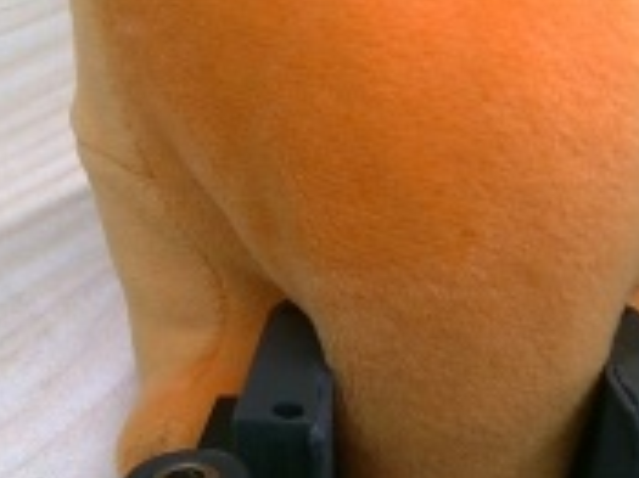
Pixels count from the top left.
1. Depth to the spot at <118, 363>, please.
0.162 m
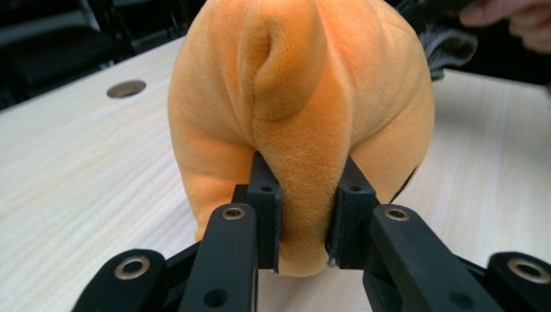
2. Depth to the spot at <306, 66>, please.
0.069 m
